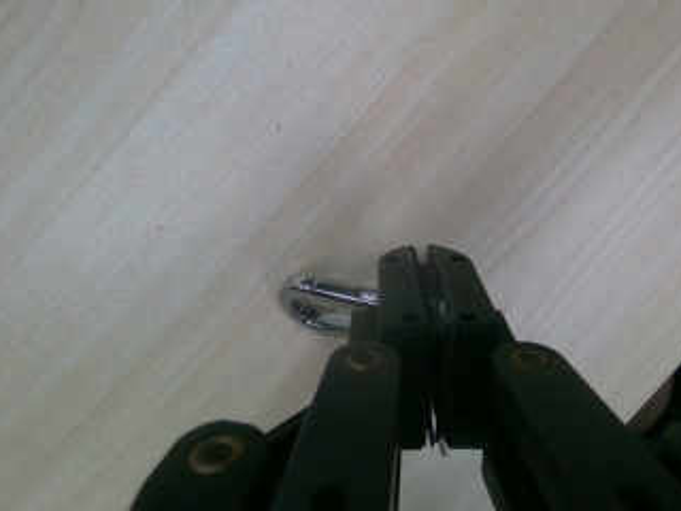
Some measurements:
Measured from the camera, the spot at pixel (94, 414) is 15cm away.
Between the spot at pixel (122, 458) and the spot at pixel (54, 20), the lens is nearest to the spot at pixel (54, 20).
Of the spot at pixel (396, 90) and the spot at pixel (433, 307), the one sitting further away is the spot at pixel (396, 90).
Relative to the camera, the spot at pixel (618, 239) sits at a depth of 15cm.
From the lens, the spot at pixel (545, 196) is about 15cm away.
